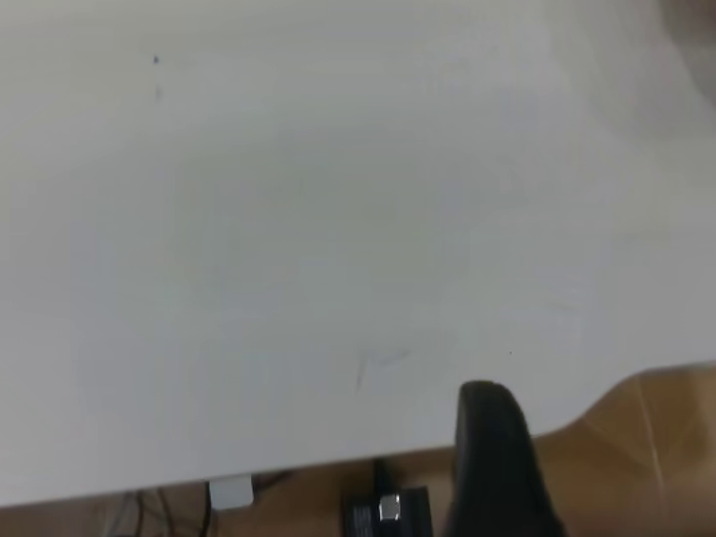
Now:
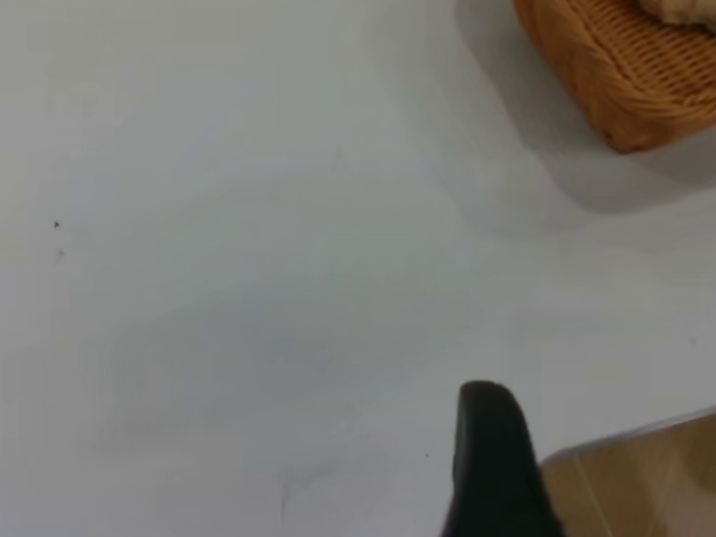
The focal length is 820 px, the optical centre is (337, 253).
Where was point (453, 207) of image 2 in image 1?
[573, 91]
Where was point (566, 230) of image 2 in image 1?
[692, 132]
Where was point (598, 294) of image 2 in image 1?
[714, 208]
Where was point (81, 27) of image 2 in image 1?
out of view
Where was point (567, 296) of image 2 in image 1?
[680, 205]
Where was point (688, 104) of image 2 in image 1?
out of view
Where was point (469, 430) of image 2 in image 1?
on the gripper
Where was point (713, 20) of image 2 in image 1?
out of view
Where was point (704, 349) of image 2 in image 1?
out of view
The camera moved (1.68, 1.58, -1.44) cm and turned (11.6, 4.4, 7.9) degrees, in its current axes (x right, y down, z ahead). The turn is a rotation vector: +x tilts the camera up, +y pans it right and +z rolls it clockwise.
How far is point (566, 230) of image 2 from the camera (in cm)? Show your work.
Same point in image 1: (692, 132)
Lens distortion: small
With the camera's turn undone = (692, 132) rotated by (-11.6, -4.4, -7.9) degrees = (607, 258)
Parallax in x = 607 - 566 = 41 px
Pixels from centre = 607 - 337 = 270 px
Depth = (focal length * move right - pixels from centre * move ahead) / parallax = (820 * 1.68 - 270 * (-1.44)) / 41 = (1377.6 - (-388.8)) / 41 = 1766.4 / 41 = 43.1 cm
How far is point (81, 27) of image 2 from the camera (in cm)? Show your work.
Same point in image 1: out of view, so can't triangulate
Estimated depth: about 50.7 cm
